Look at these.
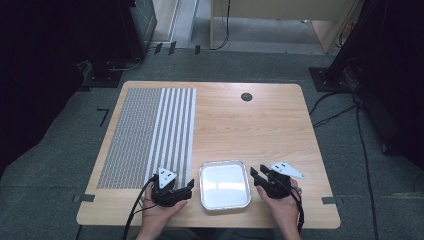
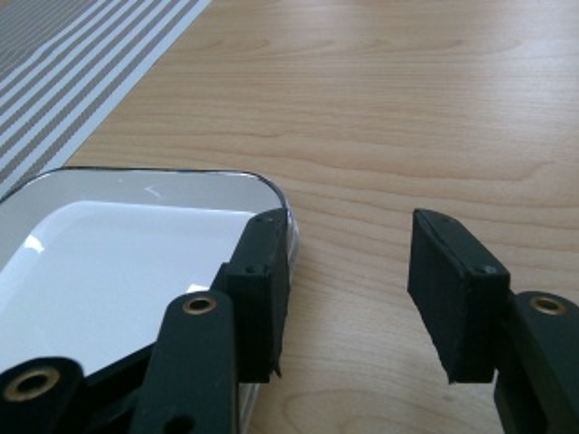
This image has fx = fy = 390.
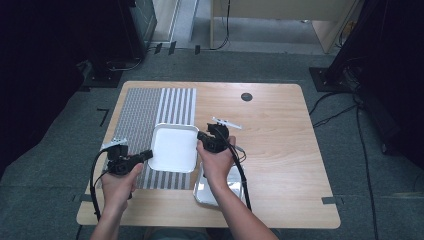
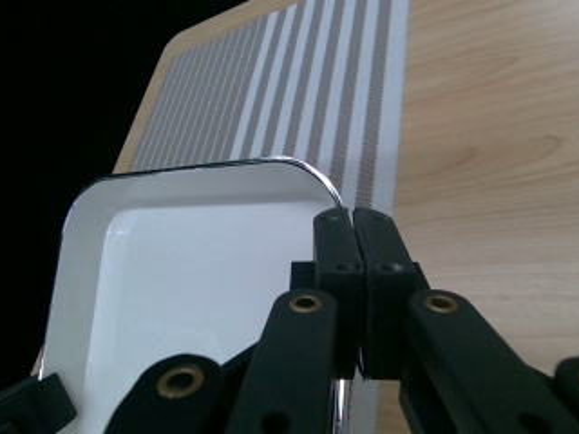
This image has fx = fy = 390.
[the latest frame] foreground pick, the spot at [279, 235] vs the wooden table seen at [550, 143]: The spot at [279, 235]
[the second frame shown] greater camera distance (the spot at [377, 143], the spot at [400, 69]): The spot at [400, 69]
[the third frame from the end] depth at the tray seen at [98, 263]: 7.6 in
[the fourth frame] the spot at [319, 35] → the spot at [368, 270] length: 12.4 in
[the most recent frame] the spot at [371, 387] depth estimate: 7.7 in
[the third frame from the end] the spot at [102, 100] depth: 11.7 in
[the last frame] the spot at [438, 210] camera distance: 8.4 in
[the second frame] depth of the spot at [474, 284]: 2.7 in
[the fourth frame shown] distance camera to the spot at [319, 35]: 13.5 in
